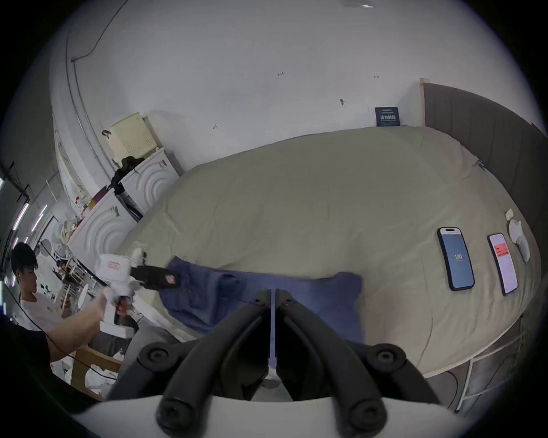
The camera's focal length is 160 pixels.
What's the depth to the point at <334, 283>? -> 26 cm.
What's the depth to the point at <296, 201>? -> 48 cm.
What's the depth to the point at <328, 267>? -> 30 cm.
What's the depth to the point at <406, 203>? -> 33 cm.
What's the depth to the point at <335, 199>? -> 43 cm.
What's the depth to the point at <143, 244>? -> 65 cm.
In this picture, how far from the camera is the point at <176, 200>? -> 88 cm.
